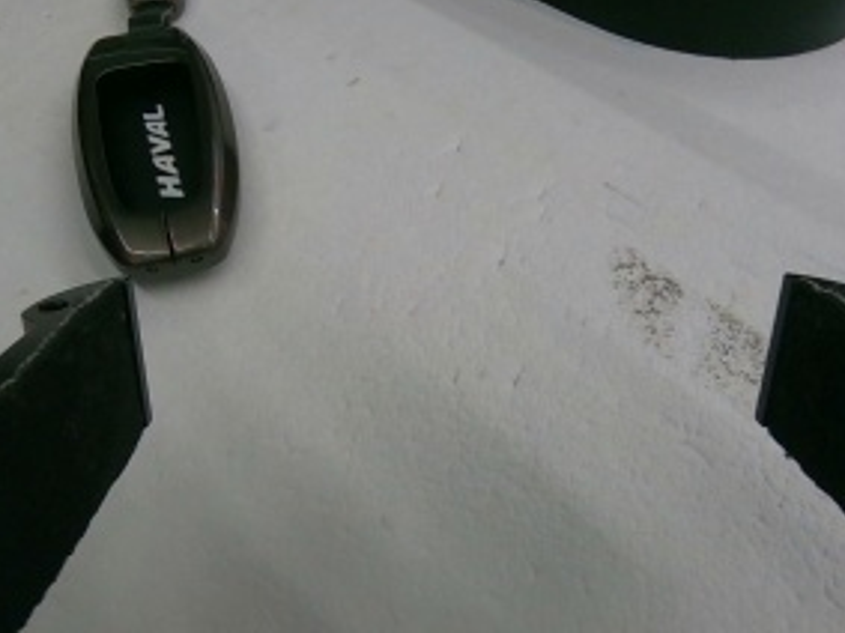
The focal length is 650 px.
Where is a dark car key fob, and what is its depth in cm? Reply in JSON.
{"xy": [156, 138], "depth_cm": 17.3}
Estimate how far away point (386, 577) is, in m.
0.12
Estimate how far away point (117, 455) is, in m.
0.08
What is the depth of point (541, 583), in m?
0.12
